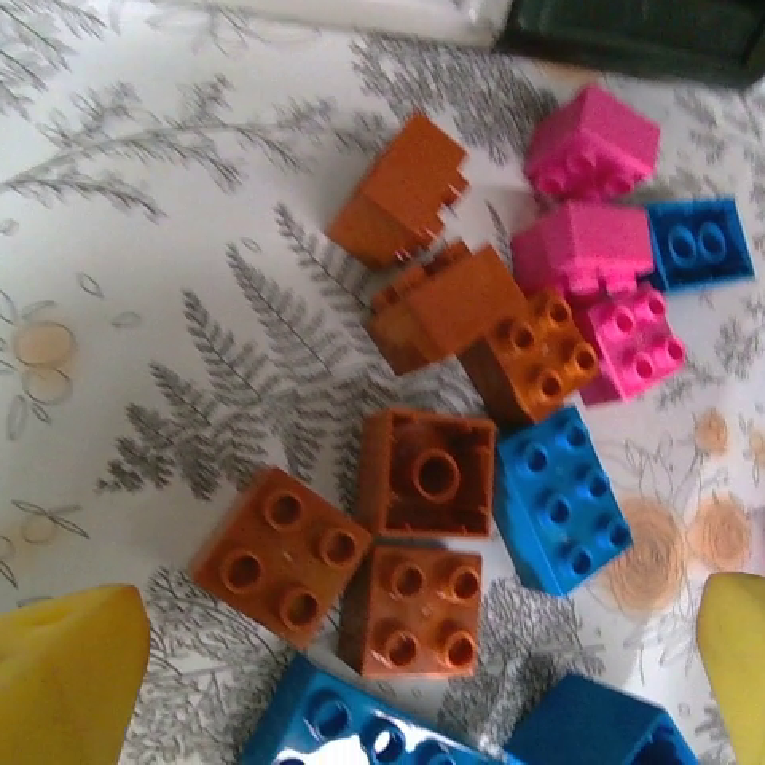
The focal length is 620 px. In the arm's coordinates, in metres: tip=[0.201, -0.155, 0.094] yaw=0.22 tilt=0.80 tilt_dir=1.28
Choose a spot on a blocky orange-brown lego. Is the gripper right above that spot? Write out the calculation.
Blocky orange-brown lego: pixel (286, 550)
Spot straight below the gripper: (308, 581)
Gap right in the picture ≈ -0.006 m
Gap up in the picture ≈ 0.007 m
Picture right, in the arm's axes = (cos(yaw), sin(yaw)) = (cos(0.22), sin(0.22)) = (0.976, 0.218)
Picture up, in the arm's axes = (-sin(yaw), cos(yaw)) = (-0.218, 0.976)
Move = gap right · picture right + gap up · picture up = -0.006 · (0.976, 0.218) + 0.007 · (-0.218, 0.976) = (-0.007, 0.006) m
Target = tip + move = (0.201, -0.155) + (-0.007, 0.006) = (0.194, -0.149) m
Length of the move = √((-0.007)² + 0.006²) = 0.009 m
Lined up (within 0.02 m)? 0.009 < 0.02, so yes
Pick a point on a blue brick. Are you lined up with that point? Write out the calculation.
Blue brick: pixel (561, 526)
Spot straight below the gripper: (308, 581)
Gap right in the picture ≈ 0.070 m
Gap up in the picture ≈ 0.012 m
Picture right, in the arm's axes = (cos(yaw), sin(yaw)) = (cos(0.22), sin(0.22)) = (0.976, 0.218)
Picture up, in the arm's axes = (-sin(yaw), cos(yaw)) = (-0.218, 0.976)
Move = gap right · picture right + gap up · picture up = 0.070 · (0.976, 0.218) + 0.012 · (-0.218, 0.976) = (0.066, 0.027) m
Target = tip + move = (0.201, -0.155) + (0.066, 0.027) = (0.267, -0.128) m
Length of the move = √(0.066² + 0.027²) = 0.071 m
Lined up (within 0.02 m)? 0.071 ≥ 0.02, so no
